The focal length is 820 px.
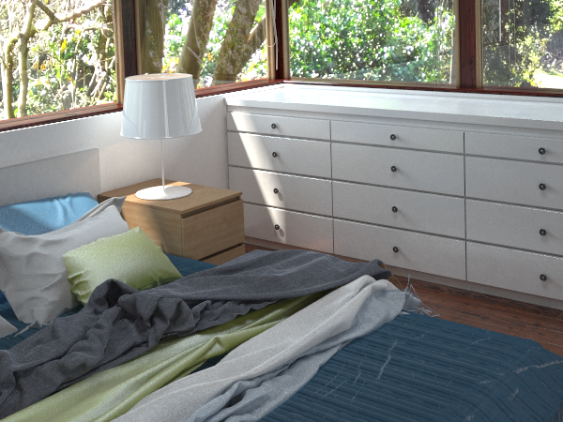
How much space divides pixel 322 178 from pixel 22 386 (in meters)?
2.42

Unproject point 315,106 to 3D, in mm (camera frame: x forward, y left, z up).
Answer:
(4472, -189, 569)

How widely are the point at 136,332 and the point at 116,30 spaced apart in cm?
211

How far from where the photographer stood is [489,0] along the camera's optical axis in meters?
4.46

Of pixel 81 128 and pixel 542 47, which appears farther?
pixel 542 47

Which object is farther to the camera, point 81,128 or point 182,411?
point 81,128

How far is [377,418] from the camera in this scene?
95.9 inches

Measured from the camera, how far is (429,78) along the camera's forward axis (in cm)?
480

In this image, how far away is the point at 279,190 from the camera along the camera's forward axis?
476cm

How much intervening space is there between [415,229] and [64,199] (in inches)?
68.8

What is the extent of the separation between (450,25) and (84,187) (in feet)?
7.34

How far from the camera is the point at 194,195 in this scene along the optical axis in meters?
4.09

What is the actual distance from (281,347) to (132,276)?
0.81m

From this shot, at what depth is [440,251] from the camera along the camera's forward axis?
13.8 feet

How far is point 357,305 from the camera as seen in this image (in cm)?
296

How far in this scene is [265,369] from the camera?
257cm

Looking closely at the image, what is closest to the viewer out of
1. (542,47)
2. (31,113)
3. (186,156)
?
(31,113)

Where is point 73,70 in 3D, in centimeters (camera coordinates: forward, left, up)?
(413, 107, 71)

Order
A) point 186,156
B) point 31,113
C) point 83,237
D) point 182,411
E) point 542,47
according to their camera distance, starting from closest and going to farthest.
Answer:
point 182,411 → point 83,237 → point 31,113 → point 542,47 → point 186,156

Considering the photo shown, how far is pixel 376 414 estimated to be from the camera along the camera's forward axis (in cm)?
246

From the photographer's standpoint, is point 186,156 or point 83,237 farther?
point 186,156

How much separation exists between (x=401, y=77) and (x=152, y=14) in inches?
60.8

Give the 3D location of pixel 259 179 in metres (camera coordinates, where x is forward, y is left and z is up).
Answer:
(4.84, 0.13, 0.19)
